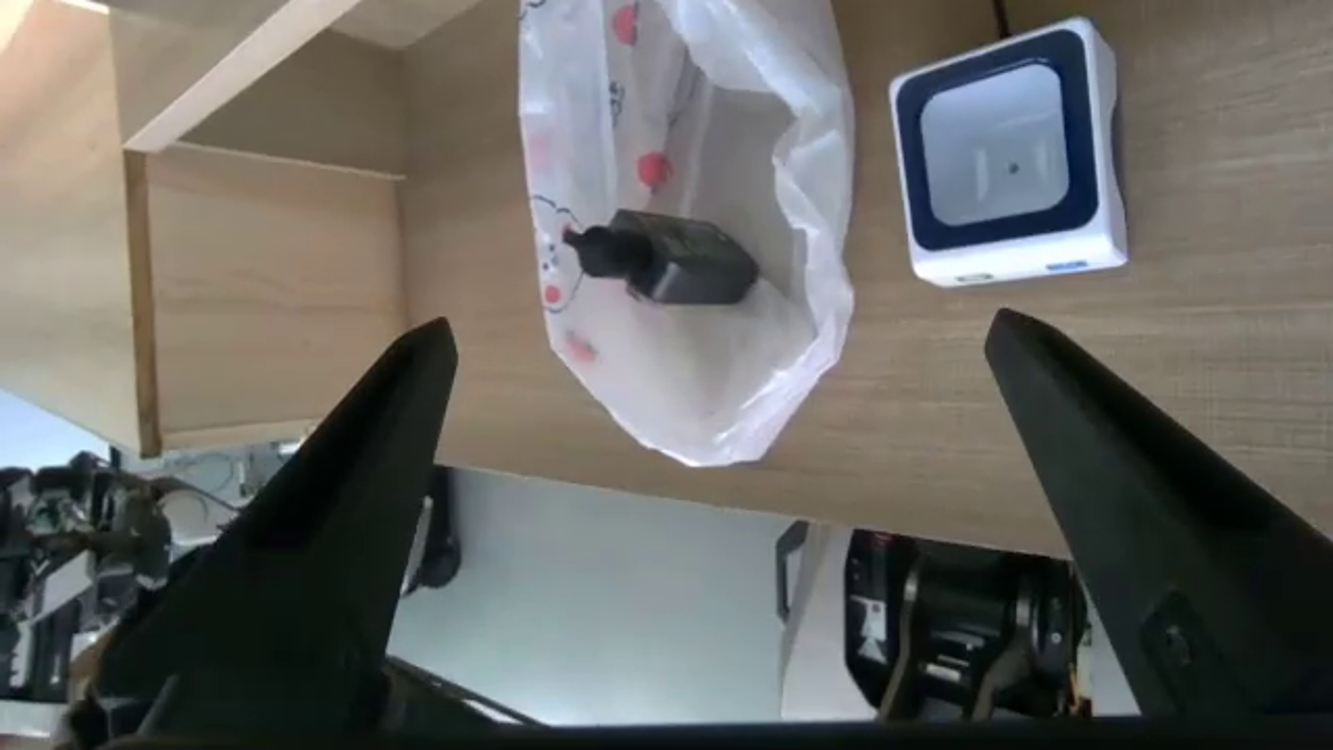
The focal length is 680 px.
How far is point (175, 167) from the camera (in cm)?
62.1
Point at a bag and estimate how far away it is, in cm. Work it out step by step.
Location: (719, 376)
Opposite edges: (536, 233), (844, 233)
Size in pixels = 844 - 536 = 308 px
True size ≈ 19.7 cm
Depth = focal length × true size / size in pixels = 680 × 19.7 / 308 = 43.5 cm
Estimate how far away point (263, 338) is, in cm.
69.3
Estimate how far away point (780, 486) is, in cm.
47.0
